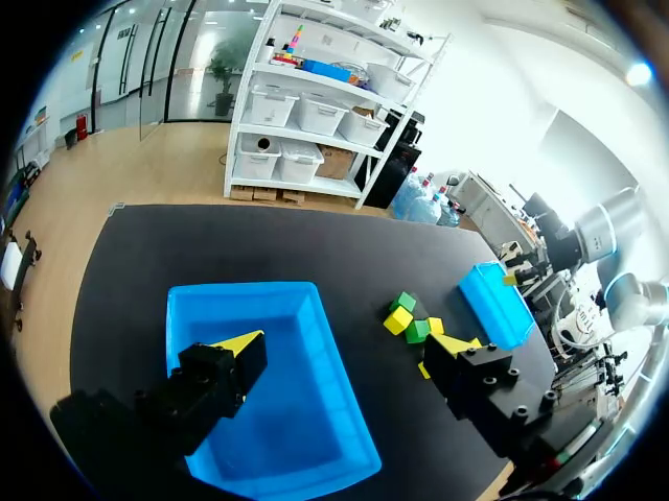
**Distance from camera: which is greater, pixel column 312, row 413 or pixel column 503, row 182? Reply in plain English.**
That's pixel column 503, row 182.

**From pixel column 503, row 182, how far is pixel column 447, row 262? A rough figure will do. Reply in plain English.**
They're about 354 centimetres apart.

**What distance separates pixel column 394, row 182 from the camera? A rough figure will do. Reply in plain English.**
185 centimetres, roughly.

